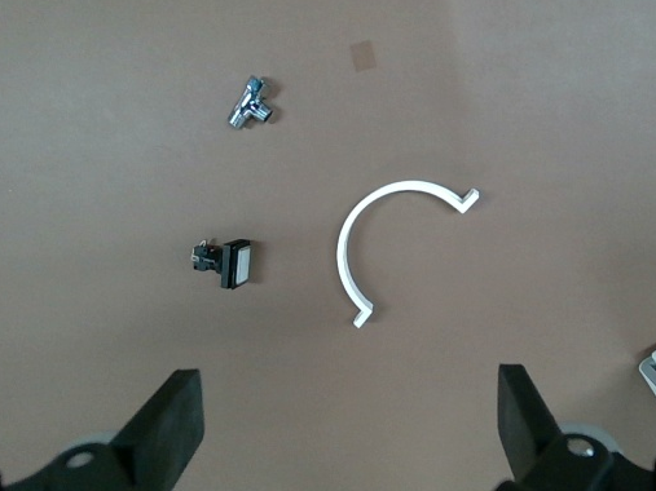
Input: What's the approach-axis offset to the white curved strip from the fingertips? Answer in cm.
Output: 37.3cm.
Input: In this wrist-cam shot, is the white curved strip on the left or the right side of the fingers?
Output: Right.
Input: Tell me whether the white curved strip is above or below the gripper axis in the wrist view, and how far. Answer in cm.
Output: Up by 1.4cm.
